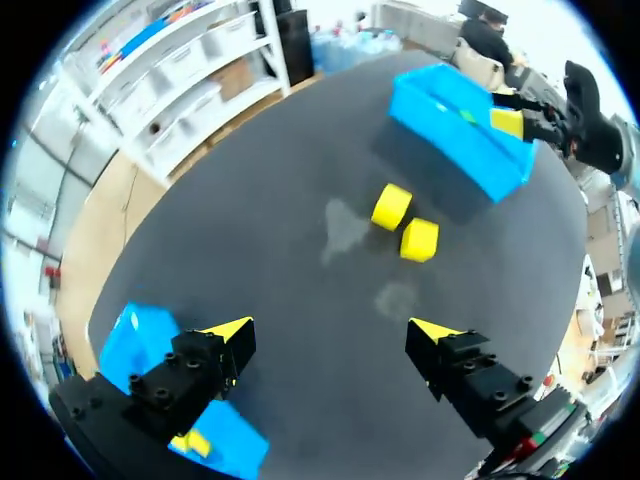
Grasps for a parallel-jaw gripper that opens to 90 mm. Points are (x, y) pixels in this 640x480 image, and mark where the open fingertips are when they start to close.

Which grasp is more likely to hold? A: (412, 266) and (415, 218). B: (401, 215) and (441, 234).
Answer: A

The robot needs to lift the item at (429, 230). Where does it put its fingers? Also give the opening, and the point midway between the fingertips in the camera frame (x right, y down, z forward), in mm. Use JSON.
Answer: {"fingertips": [[392, 245], [439, 241]], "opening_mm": 59, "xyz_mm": [96, -1, 220]}

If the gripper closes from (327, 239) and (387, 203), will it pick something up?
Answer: No

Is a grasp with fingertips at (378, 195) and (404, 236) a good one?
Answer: No

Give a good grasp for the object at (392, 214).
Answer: [[374, 239], [402, 186]]

